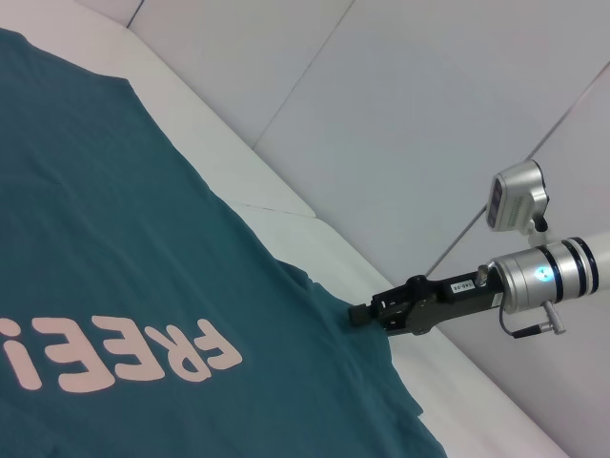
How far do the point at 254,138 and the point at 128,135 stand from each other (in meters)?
0.379

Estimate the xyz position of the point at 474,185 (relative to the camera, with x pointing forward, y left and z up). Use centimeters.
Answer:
(83.8, -25.2, 6.8)

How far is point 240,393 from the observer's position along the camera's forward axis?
1.311 ft

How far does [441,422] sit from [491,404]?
18.1 cm

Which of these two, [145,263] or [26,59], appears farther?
[26,59]

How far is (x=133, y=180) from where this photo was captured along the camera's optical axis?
0.569m

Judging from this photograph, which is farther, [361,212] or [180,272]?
[361,212]

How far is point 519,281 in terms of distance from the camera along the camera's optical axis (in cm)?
55.1

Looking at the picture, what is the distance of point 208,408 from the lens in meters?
0.364

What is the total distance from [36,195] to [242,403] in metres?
0.216

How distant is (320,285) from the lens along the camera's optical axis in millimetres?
643

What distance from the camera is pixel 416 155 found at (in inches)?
34.56

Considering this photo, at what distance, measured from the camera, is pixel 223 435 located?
354 millimetres

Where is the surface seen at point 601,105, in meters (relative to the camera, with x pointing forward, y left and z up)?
(0.761, -0.394, 0.165)

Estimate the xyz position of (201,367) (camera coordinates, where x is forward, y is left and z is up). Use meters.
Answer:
(0.393, 0.065, -0.091)

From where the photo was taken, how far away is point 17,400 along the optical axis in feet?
0.903

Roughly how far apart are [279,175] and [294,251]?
11.63 inches

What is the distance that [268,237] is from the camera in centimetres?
69.9

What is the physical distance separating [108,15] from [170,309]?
0.847m

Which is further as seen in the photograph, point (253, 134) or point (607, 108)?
point (253, 134)

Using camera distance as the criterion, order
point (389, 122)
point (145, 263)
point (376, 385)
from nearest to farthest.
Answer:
point (145, 263), point (376, 385), point (389, 122)

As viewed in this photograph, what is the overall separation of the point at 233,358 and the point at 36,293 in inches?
5.78

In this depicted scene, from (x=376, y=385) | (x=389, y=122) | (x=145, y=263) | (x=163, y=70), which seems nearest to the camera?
(x=145, y=263)
